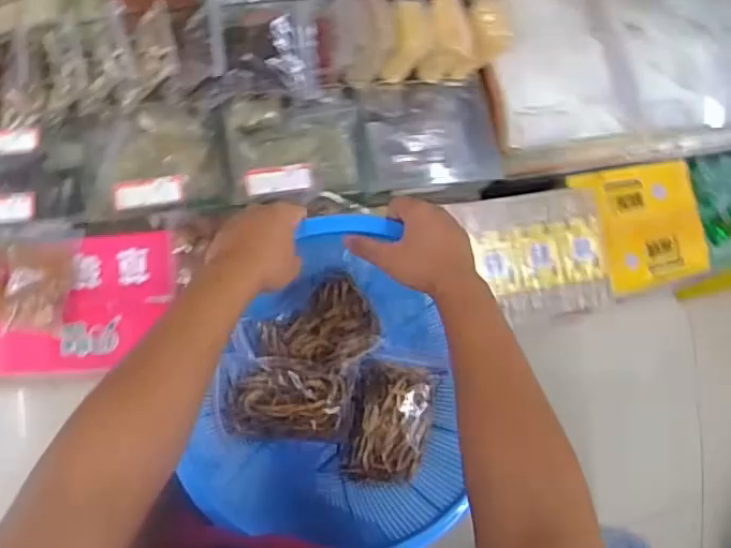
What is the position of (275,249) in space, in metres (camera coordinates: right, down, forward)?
(-0.083, -0.022, 0.601)

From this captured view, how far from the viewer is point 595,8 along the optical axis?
3.630 ft

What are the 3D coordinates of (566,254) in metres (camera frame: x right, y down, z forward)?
(0.344, -0.028, 1.076)

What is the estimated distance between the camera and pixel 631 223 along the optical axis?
1.208m

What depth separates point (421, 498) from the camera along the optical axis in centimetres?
69.0

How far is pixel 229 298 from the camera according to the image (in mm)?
540

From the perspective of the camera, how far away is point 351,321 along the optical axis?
0.727 metres

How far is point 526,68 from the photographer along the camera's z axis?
104.7 cm

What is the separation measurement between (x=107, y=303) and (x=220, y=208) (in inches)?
8.41

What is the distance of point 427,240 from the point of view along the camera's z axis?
24.35 inches

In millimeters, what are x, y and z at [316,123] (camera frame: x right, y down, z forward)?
(-68, -221, 960)

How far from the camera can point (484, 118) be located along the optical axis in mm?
1039

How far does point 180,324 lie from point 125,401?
0.280ft

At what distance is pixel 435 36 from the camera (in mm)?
892
